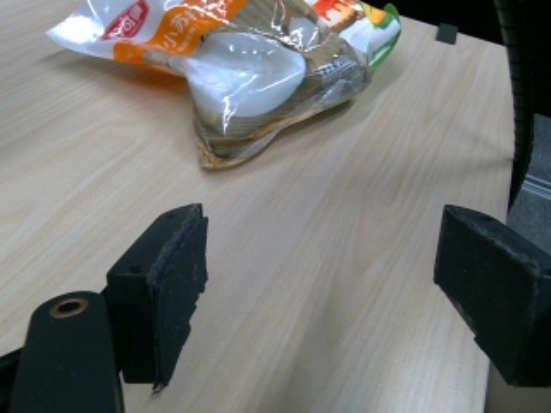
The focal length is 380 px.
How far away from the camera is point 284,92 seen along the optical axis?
0.779ft

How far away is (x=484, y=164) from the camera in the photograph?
0.26 metres

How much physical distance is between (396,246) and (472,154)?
0.372 ft

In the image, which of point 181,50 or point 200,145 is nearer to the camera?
point 200,145

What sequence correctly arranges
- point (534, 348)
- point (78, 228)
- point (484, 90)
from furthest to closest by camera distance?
point (484, 90)
point (78, 228)
point (534, 348)

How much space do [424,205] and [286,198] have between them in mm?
85

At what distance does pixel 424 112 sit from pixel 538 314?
258mm

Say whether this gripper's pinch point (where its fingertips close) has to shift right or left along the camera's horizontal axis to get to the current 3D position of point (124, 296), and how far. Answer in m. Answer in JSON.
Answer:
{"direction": "left", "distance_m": 0.042}

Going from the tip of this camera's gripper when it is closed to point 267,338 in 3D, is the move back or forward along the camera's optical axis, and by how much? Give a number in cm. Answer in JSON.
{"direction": "forward", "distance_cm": 5.3}

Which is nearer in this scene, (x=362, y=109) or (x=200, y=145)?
(x=200, y=145)

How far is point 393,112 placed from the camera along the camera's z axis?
29.1cm

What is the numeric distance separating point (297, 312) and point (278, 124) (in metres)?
0.12

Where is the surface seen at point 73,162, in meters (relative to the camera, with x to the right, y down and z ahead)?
(-0.121, -0.026, 0.228)

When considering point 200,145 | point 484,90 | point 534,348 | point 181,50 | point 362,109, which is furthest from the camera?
point 484,90

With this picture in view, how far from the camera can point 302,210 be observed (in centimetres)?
21.6

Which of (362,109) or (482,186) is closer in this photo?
(482,186)

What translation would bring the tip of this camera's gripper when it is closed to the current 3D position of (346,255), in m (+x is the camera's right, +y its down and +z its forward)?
(0.024, 0.019, 0.085)

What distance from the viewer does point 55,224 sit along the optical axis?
19.8 centimetres

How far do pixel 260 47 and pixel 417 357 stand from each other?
206 mm

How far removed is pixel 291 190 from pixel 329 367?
0.343 ft

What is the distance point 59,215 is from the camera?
0.20m

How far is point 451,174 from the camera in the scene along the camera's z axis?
0.25 meters

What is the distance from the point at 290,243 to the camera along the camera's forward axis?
0.661 ft

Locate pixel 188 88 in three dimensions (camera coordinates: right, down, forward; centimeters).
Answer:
(-6.6, -9.0, 28.9)

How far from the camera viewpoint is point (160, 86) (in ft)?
0.94

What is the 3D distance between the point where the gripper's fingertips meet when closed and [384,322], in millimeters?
87

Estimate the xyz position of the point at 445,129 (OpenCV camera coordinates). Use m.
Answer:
(0.130, -0.059, 0.281)
